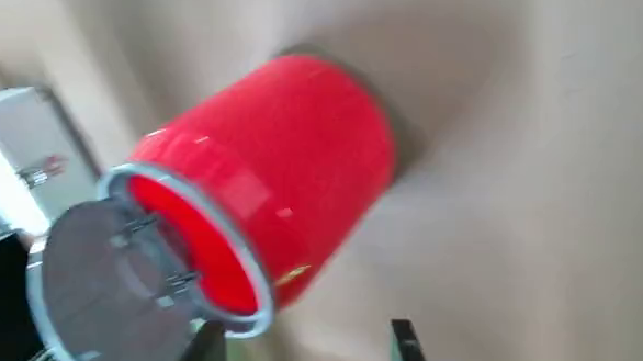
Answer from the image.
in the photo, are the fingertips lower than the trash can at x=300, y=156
Yep.
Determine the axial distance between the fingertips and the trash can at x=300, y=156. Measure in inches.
6.1
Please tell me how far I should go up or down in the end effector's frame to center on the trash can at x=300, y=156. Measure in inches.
2.3 up
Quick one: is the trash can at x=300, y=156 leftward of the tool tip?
Yep.
